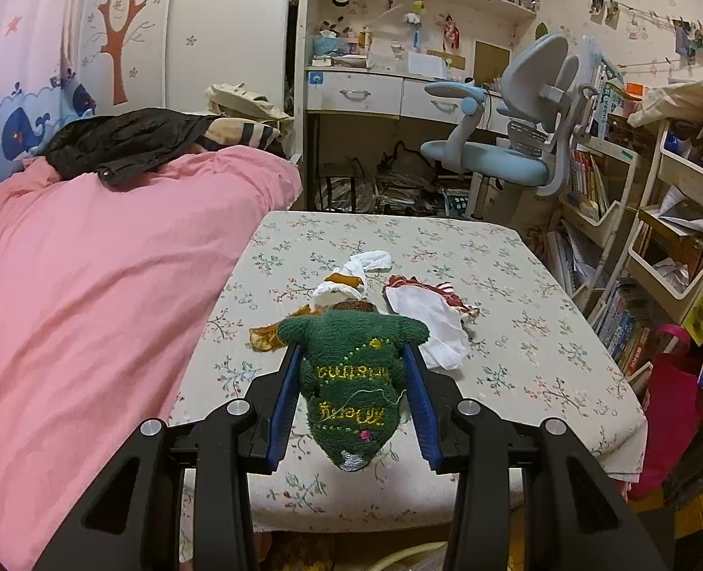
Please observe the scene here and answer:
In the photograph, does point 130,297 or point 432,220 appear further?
point 432,220

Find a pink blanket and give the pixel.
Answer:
[83, 275]

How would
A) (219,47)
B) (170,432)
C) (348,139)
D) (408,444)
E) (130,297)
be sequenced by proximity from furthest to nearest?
1. (348,139)
2. (219,47)
3. (130,297)
4. (408,444)
5. (170,432)

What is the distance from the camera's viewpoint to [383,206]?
1591mm

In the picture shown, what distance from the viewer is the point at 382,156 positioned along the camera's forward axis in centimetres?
168.6

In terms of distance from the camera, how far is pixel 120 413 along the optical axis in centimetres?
17.3

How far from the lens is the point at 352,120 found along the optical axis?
5.169 feet

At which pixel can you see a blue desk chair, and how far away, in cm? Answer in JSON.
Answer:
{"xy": [508, 152], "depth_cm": 71.8}

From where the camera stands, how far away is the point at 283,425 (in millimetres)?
78

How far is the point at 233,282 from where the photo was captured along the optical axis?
1.200 ft

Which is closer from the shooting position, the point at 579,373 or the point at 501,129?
the point at 579,373

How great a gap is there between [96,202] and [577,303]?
53.76 inches

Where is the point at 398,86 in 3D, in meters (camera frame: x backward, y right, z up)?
(-1.074, 0.201, 0.849)

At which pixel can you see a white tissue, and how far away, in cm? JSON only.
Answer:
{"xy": [369, 262], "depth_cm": 41.4}

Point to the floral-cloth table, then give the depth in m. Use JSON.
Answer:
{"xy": [522, 309], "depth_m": 0.359}

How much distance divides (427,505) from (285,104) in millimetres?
1332

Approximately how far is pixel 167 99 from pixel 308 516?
1509 millimetres

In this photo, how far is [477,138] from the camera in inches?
49.44

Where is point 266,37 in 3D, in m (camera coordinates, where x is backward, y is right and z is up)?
(-0.881, -0.346, 1.007)

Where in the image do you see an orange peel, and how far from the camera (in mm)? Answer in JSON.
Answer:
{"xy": [264, 338], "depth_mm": 281}

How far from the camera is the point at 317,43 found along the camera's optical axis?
1.115m

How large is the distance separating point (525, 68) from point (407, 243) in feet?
1.957
